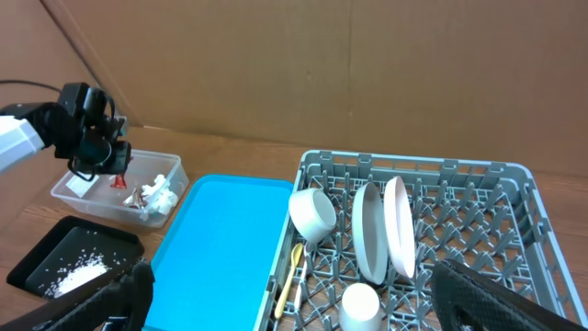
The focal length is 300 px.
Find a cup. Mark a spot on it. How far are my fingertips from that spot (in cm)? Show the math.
Where the fingertips would meet: at (290, 273), depth ~ 9.5 cm
Cup: at (310, 208), depth ~ 58.9 cm
Ahead = object depth - fingertip depth = 58.9 - 9.5 = 49.4 cm
Right of the fingertips ~ 3.9 cm
Down from the fingertips ~ 5.3 cm
Distance = sqrt(ahead**2 + right**2 + down**2) = sqrt(49.4**2 + 3.9**2 + 5.3**2) = 49.8 cm
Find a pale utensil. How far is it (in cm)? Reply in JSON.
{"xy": [297, 251], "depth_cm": 63.3}
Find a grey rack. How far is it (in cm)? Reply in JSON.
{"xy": [482, 226], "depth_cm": 63.6}
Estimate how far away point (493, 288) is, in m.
0.070
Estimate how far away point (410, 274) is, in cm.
51.8
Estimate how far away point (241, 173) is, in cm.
86.7
